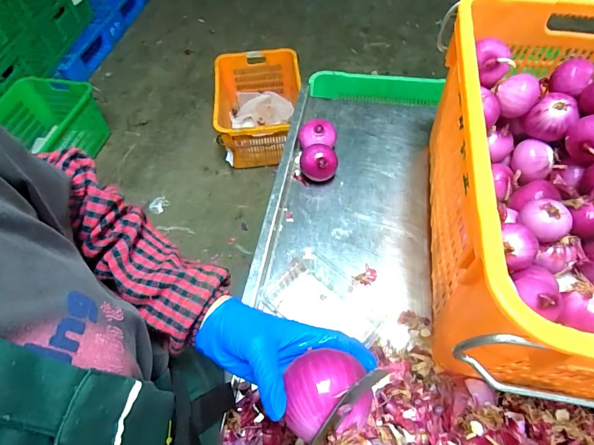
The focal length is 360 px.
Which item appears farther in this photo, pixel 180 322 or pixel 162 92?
pixel 162 92

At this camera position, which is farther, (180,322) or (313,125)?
(313,125)

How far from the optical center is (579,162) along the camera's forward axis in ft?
2.006

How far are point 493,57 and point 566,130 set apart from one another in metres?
0.176

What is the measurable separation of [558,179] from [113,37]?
6.736 ft

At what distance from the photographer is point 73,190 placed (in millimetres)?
348

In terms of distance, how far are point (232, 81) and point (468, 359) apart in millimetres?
1502

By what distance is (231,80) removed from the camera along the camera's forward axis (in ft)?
5.140

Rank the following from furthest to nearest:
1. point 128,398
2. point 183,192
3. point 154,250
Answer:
point 183,192 > point 154,250 > point 128,398

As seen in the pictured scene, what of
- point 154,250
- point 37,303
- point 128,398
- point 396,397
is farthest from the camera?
point 396,397

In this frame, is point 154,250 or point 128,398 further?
point 154,250

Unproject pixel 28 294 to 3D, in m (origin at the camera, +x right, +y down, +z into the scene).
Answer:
(-0.141, 0.038, 0.188)

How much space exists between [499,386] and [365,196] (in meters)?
0.427

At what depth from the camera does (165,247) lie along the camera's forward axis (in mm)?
383

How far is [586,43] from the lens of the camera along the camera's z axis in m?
0.633

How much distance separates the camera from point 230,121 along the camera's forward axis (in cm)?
163.1

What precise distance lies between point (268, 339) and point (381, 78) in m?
1.076

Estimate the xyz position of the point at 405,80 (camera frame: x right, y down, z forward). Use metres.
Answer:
(0.352, -0.461, 1.158)

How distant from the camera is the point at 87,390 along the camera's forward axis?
0.637 feet

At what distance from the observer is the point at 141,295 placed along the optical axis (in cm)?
33.2

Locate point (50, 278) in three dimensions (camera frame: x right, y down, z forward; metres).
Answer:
(-0.142, 0.032, 0.205)

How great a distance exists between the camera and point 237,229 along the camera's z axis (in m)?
1.423

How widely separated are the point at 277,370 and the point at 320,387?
36 mm
